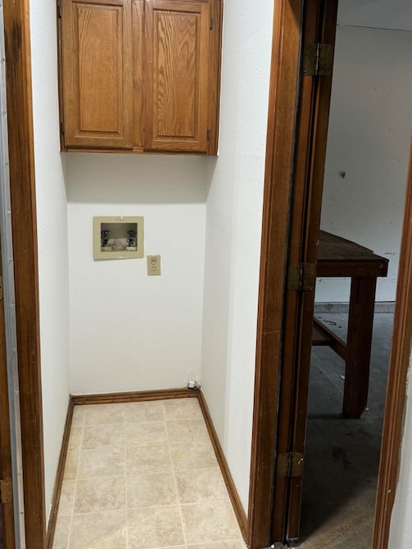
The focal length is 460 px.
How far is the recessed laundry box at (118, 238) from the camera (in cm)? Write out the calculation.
Edges: (93, 238), (144, 238)
Actual span ≈ 30.2 cm
Span in the image = 144 - 93 = 51 px
Distance from the camera = focal length · actual span / span in the image = 460 · 30.2 / 51 = 272.4 cm
